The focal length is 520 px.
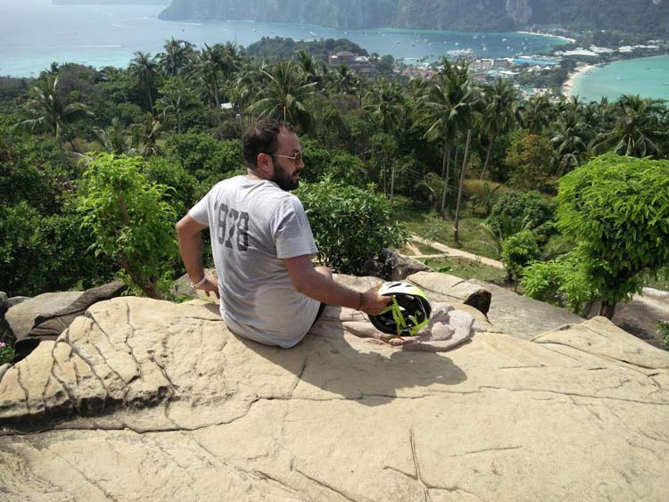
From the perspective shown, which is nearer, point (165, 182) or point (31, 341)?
point (31, 341)

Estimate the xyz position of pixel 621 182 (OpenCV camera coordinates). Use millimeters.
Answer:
(6021, -1442, 10875)

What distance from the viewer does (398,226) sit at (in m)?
11.1

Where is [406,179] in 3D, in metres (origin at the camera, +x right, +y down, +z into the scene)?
(6.11, -6.08, 44.09)

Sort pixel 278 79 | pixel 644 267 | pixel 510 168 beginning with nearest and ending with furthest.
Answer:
pixel 644 267, pixel 278 79, pixel 510 168

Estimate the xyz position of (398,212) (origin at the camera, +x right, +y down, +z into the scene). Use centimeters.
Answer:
(516, -311, 4194)

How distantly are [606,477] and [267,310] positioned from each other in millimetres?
2557

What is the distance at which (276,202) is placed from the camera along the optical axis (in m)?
3.66

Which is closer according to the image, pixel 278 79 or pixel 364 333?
pixel 364 333

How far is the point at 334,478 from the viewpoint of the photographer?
3.13m

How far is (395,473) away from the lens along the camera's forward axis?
10.4 ft

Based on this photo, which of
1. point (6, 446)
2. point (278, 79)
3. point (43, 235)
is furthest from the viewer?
point (278, 79)

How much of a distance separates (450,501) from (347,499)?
60 cm

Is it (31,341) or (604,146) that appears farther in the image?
(604,146)

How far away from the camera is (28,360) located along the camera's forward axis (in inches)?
153

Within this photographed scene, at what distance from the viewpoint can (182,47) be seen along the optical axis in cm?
7188

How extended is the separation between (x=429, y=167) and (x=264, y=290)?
44198 mm

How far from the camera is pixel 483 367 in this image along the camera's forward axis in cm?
434

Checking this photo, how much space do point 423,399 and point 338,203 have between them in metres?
6.91

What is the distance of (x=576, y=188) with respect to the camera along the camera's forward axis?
472 inches

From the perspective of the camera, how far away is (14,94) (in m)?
62.8

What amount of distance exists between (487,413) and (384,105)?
40.9 metres

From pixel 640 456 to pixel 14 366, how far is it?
447 cm
